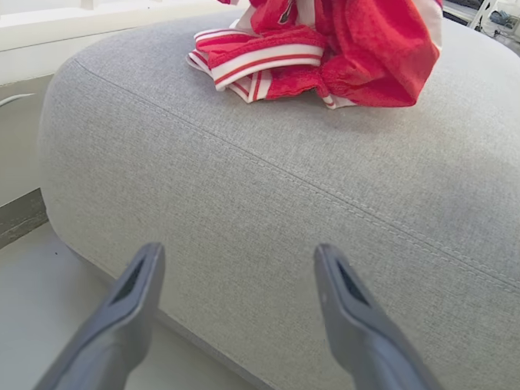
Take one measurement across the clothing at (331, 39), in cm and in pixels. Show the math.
True size ≈ 19.9 cm
Opposite edges: (194, 39), (441, 39)
Apparent size = 441 − 194 = 247 px
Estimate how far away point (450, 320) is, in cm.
26.1
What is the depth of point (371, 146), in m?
0.302
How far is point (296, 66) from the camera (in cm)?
31.0
